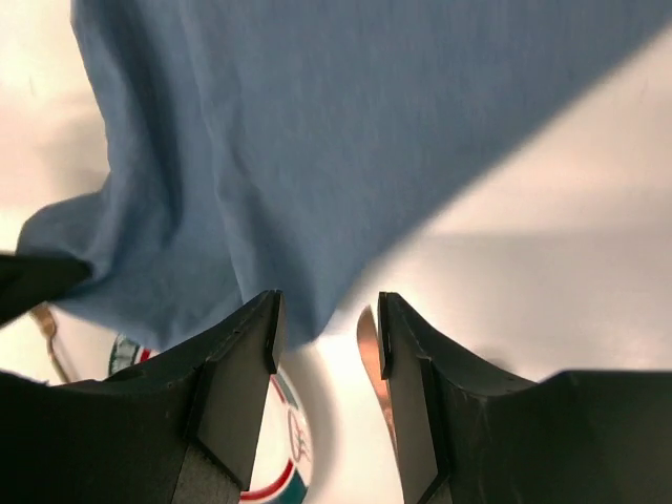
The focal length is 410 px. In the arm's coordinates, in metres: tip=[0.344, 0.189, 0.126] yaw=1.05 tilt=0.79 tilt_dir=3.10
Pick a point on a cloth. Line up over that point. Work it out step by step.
Cloth: at (315, 137)
Where the gripper would land: (413, 249)
Gap right in the image: about -0.061 m
Gap up in the image: about 0.066 m
Image right, in the arm's axes = (cos(yaw), sin(yaw)) = (cos(1.05), sin(1.05)) = (0.498, 0.867)
Image up, in the arm's axes = (-sin(yaw), cos(yaw)) = (-0.867, 0.498)
Move = gap right * image right + gap up * image up = -0.061 * (0.498, 0.867) + 0.066 * (-0.867, 0.498) = (-0.088, -0.020) m
Target = tip + move = (0.344, 0.189) + (-0.088, -0.020) = (0.256, 0.169) m
Distance to move = sqrt((-0.088)^2 + (-0.020)^2) = 0.090 m
Lined up already (within 0.02 m)? 0.090 >= 0.02, so no
